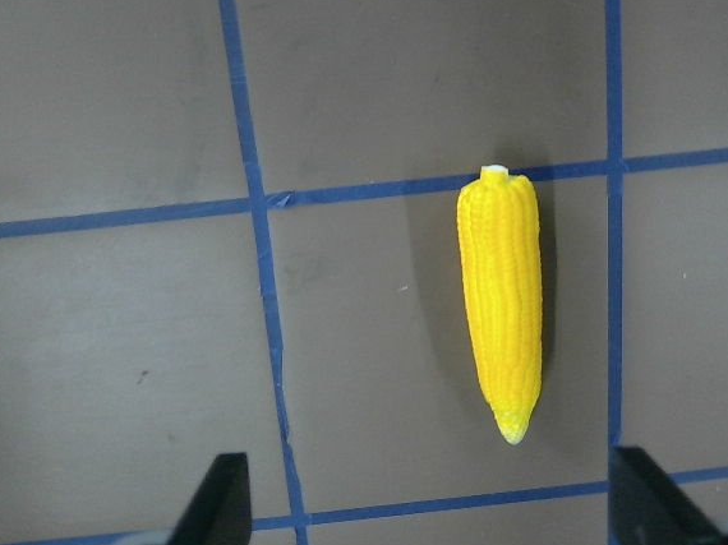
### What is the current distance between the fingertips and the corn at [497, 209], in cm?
The gap between the jaw tips and the corn at [497, 209] is about 21.6 cm.

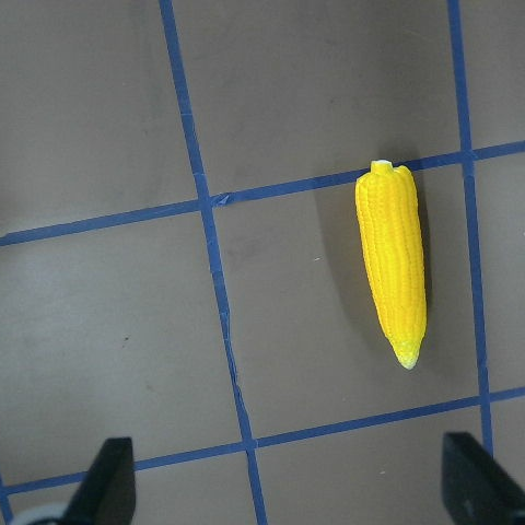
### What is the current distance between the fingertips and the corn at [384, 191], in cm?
The gap between the jaw tips and the corn at [384, 191] is about 29.6 cm.

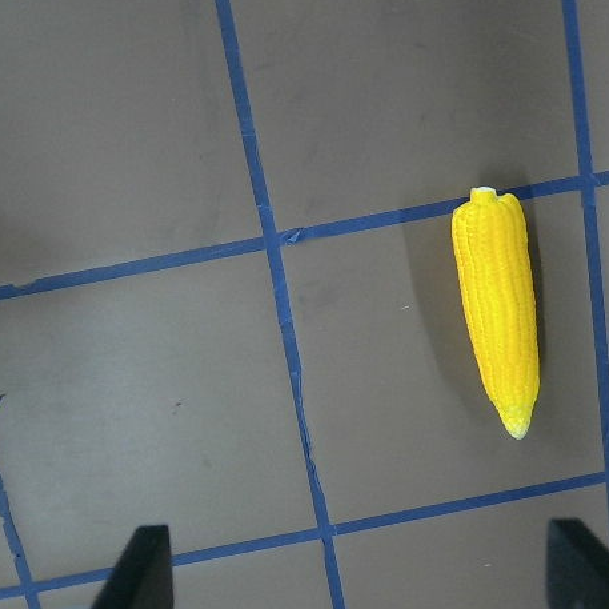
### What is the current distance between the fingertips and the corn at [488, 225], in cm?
The gap between the jaw tips and the corn at [488, 225] is about 30.4 cm.

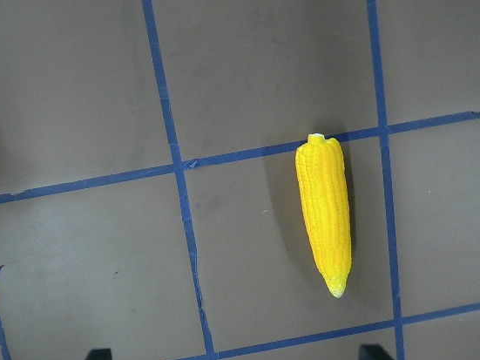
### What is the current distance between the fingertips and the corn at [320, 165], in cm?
The gap between the jaw tips and the corn at [320, 165] is about 30.4 cm.

